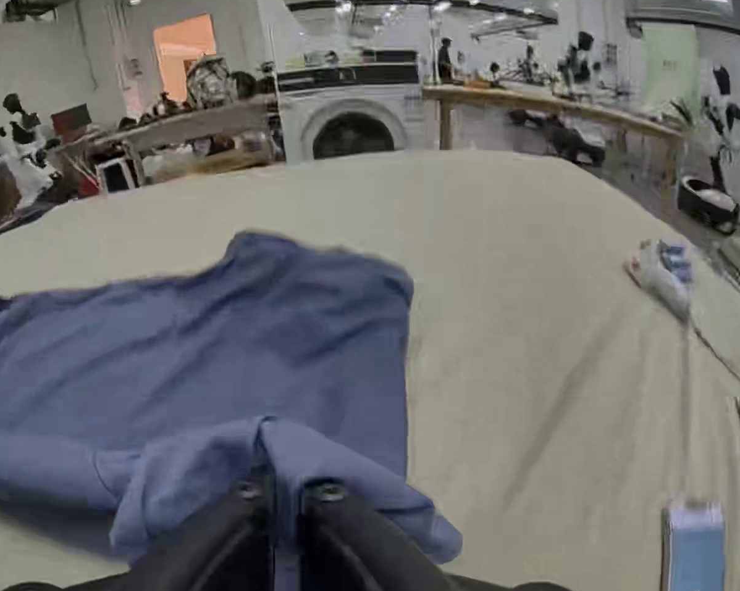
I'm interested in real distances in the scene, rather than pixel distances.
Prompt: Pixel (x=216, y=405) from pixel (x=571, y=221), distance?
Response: 63.3 cm

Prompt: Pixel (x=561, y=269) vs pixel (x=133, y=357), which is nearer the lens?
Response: pixel (x=133, y=357)

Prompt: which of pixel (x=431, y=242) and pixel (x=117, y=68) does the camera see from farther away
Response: pixel (x=117, y=68)

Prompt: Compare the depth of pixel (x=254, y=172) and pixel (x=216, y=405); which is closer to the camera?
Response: pixel (x=216, y=405)

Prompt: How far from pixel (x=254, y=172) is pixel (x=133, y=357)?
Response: 72.9 cm

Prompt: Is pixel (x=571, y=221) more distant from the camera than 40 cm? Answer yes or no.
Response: yes

